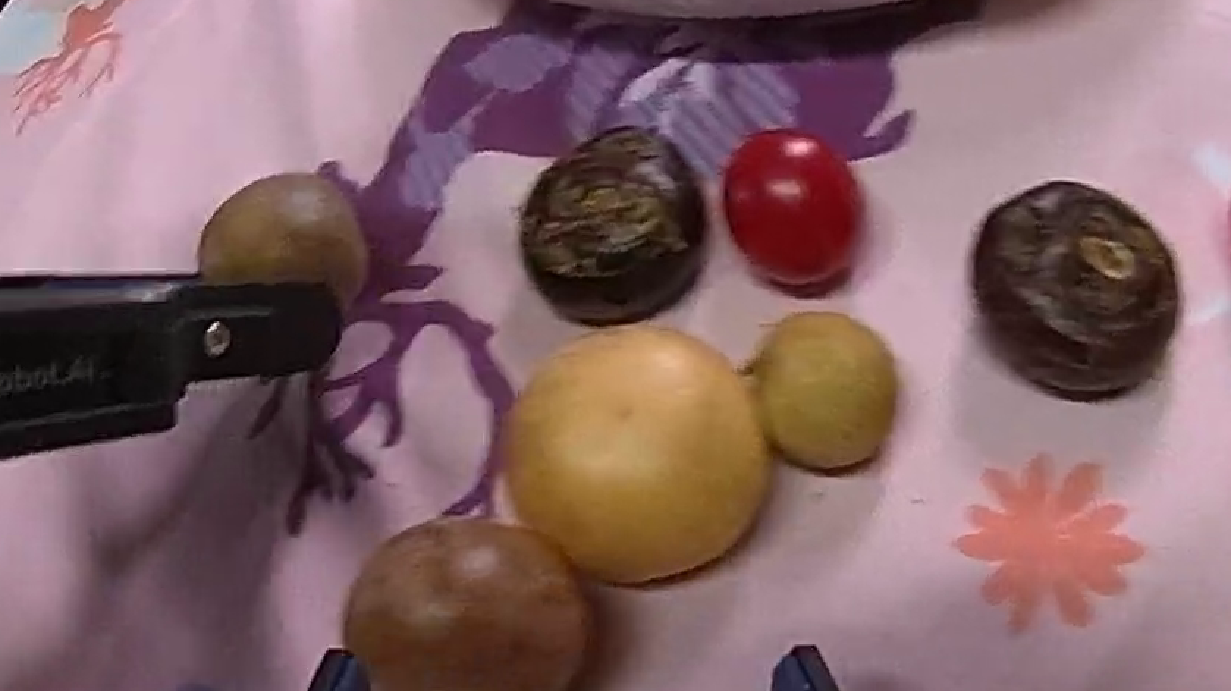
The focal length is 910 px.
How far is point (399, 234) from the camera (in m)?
0.23
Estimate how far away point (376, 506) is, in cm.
19.0
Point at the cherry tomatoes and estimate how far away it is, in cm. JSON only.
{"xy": [791, 206], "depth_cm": 16.7}
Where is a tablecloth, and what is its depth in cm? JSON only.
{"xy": [1212, 449], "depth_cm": 13.8}
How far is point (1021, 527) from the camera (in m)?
0.15
